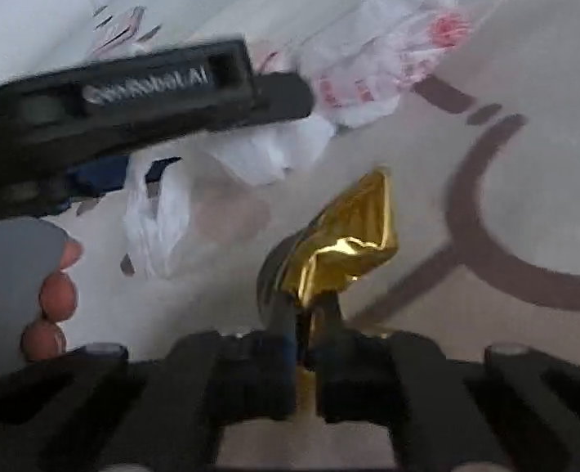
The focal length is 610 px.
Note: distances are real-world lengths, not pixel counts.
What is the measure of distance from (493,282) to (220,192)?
0.476ft

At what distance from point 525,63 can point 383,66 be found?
59mm

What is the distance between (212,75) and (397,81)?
0.328ft

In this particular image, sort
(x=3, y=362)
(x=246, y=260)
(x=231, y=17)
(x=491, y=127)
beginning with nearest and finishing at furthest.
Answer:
(x=3, y=362) → (x=491, y=127) → (x=246, y=260) → (x=231, y=17)

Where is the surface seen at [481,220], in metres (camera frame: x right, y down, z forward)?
(0.060, -0.004, 0.187)

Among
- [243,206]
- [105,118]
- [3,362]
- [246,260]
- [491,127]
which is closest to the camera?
[105,118]

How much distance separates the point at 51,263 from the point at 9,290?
0.021 meters

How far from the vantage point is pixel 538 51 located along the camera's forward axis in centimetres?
22.7

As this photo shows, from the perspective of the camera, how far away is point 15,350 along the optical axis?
183 millimetres

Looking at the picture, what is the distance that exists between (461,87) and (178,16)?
0.404 meters

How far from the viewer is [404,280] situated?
0.187 metres

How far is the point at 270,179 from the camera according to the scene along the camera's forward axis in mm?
256

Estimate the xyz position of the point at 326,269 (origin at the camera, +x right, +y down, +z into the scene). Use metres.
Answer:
(0.008, 0.007, 0.127)

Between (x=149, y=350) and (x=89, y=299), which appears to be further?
(x=89, y=299)

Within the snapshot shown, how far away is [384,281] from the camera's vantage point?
0.191 meters

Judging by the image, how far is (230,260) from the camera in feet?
0.788

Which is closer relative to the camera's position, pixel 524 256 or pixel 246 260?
pixel 524 256

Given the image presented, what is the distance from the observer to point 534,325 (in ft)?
0.496

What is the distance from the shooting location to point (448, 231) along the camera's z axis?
7.53 inches

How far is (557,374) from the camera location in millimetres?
78

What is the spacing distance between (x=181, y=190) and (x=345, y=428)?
147 millimetres

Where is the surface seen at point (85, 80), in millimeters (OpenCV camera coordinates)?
(-55, -40, 152)

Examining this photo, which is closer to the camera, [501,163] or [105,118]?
[105,118]
